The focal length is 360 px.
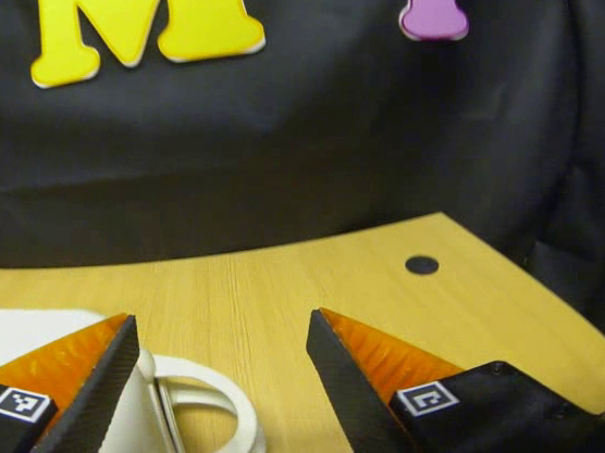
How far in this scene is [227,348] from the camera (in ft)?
1.225

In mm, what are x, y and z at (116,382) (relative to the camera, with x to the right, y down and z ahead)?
(-65, 72, 107)

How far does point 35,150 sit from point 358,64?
0.503 metres

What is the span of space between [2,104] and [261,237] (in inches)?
18.94

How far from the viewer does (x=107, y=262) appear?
0.516 metres

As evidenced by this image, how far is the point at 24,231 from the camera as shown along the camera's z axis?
445mm

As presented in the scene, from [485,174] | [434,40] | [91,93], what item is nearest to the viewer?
[91,93]

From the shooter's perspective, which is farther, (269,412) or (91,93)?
(91,93)

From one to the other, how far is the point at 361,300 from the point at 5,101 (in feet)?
1.975

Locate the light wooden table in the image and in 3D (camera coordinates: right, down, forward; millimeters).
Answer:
(295, 298), at (-6, 108, 455)

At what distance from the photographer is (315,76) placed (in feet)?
1.444

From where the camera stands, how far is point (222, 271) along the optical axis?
0.514 m

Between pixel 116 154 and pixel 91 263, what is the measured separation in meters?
0.230

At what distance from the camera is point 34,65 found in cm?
32.6

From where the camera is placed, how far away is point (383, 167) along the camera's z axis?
0.552 m

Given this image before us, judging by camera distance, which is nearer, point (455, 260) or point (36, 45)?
point (36, 45)

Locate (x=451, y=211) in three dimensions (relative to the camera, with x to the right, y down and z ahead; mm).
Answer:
(293, -23, 642)

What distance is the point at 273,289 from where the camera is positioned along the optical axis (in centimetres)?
47.3
